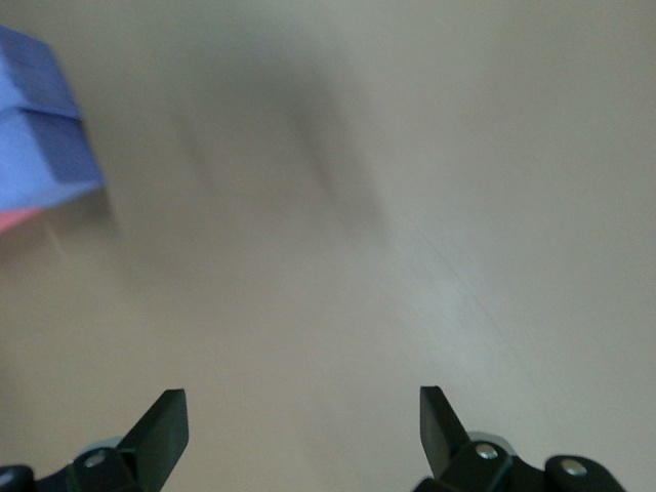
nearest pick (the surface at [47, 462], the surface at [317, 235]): The surface at [317, 235]
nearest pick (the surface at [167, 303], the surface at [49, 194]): The surface at [49, 194]
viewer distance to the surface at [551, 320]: 34.6 cm
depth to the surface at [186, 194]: 35.1 cm
